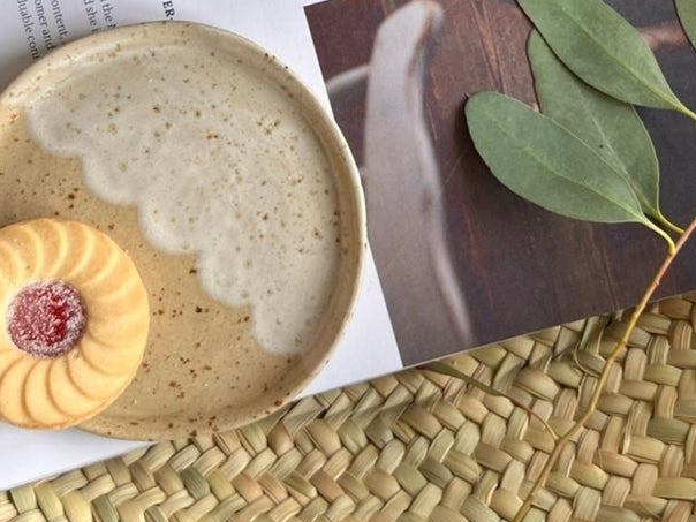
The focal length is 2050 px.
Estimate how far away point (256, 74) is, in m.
0.543
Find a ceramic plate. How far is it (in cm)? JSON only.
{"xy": [184, 211], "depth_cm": 54.0}
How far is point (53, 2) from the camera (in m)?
0.554
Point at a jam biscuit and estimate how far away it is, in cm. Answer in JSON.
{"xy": [44, 323], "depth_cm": 51.6}
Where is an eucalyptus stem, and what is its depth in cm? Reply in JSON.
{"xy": [648, 301], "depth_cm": 55.4}
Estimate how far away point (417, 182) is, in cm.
55.1
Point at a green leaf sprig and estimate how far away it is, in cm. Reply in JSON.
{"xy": [627, 78], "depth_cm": 54.7}
